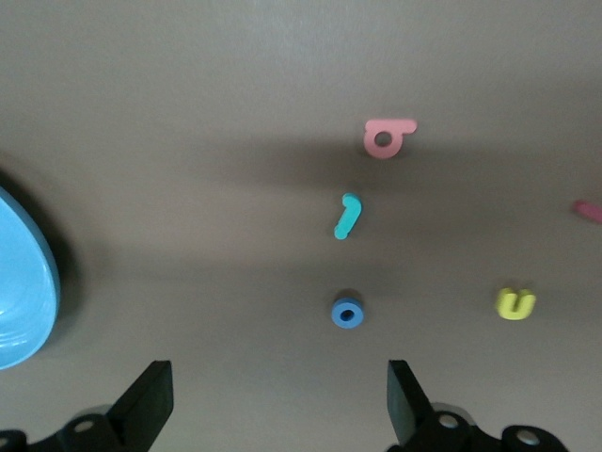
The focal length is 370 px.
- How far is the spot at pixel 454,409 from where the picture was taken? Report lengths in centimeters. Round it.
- 33 centimeters
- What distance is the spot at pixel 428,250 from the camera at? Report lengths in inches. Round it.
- 11 inches
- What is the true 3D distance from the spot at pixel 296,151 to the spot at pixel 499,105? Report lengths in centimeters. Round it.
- 13 centimeters
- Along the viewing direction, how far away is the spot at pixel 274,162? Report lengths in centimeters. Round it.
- 25 centimeters
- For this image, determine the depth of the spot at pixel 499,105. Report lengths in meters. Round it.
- 0.23 meters
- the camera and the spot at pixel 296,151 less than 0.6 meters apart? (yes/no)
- Yes
